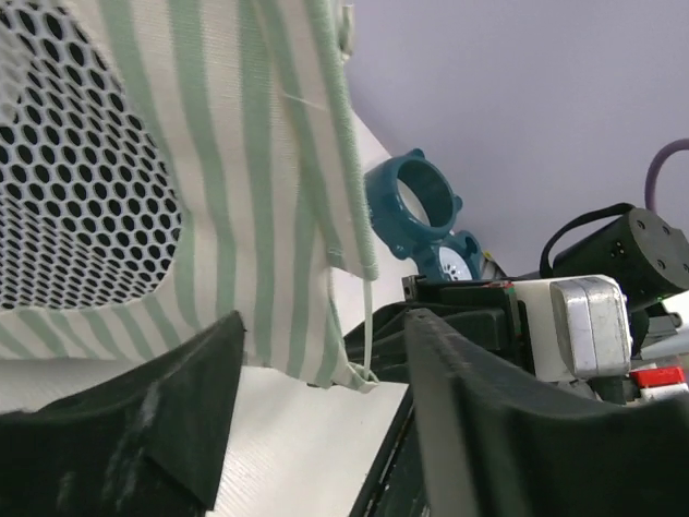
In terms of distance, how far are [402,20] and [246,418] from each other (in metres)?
0.61

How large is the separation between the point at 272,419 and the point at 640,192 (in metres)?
0.63

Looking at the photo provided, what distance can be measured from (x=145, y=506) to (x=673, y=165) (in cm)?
76.3

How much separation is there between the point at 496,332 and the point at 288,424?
0.858 feet

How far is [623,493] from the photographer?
3.6 cm

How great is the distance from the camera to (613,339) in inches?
7.34

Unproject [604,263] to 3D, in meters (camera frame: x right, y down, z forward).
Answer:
(0.159, 0.003, 0.258)

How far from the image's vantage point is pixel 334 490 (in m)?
0.41

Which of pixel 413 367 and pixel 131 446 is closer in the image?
pixel 131 446

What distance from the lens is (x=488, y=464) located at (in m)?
0.06

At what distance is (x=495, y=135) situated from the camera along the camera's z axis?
2.279 ft

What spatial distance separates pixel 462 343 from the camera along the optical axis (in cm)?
10.5

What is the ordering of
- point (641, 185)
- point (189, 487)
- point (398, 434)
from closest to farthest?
1. point (189, 487)
2. point (398, 434)
3. point (641, 185)

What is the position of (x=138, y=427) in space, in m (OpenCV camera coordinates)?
(-0.034, 0.028, 0.070)

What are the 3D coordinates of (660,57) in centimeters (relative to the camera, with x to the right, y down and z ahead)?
(41.2, -26.3, 55.4)

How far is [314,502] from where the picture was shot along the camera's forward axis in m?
0.40

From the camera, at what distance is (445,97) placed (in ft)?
2.29

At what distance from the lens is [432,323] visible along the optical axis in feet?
0.40

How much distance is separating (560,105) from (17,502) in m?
0.73

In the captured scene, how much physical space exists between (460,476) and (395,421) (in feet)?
1.50

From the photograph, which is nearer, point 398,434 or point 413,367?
point 413,367

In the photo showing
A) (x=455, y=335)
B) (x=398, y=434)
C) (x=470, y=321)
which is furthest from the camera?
(x=398, y=434)

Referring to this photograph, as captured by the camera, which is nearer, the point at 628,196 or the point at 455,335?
the point at 455,335
